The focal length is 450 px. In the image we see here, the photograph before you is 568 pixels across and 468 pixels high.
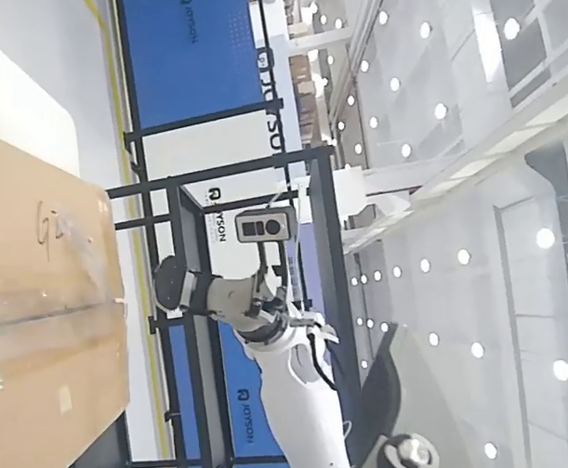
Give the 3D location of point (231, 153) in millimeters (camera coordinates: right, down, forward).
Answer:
(-377, -570, 3297)

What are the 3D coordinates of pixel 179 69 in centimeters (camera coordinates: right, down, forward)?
(-74.7, -119.3, 333.7)

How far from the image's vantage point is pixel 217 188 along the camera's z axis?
324.6cm

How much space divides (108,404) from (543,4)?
5273 mm

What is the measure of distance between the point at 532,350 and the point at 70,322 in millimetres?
5488

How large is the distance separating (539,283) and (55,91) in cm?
478.0

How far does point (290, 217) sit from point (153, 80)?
3.152 metres

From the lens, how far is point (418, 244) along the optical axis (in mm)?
6415

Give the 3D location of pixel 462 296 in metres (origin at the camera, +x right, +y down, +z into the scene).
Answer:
(2.065, 0.757, 5.766)

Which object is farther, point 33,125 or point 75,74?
point 75,74

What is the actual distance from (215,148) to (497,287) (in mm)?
3577

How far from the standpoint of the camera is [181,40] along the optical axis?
336.2 cm

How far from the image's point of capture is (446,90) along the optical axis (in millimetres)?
5445

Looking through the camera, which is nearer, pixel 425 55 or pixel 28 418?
pixel 28 418

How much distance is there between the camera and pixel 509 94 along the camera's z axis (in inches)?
193.83

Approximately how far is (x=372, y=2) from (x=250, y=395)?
4.205 meters

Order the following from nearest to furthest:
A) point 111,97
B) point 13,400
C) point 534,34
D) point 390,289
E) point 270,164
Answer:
point 13,400 < point 270,164 < point 111,97 < point 534,34 < point 390,289

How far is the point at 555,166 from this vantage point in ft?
16.896

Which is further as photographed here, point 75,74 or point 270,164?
point 75,74

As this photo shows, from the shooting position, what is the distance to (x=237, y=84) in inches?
132.10

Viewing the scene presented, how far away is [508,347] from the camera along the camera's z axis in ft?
16.978

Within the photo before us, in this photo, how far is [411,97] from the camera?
5.737m

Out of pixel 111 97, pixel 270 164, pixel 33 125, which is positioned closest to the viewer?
pixel 33 125
